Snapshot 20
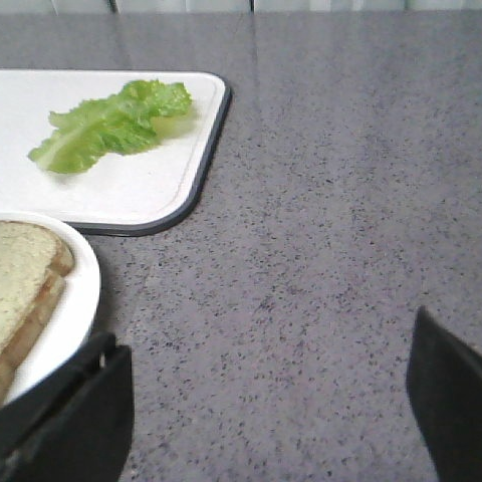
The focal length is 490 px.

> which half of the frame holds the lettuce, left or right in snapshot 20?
left
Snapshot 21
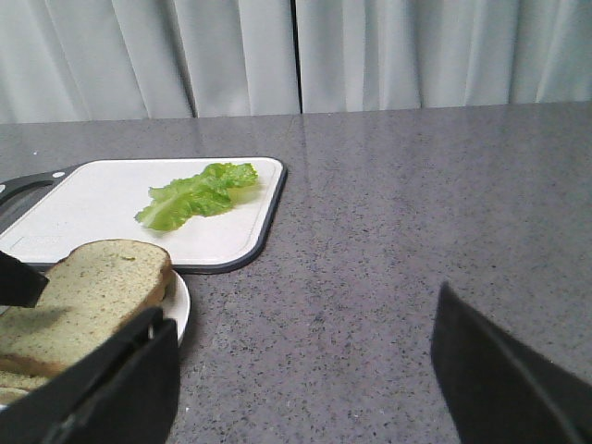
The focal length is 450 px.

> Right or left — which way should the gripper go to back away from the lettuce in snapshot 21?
right
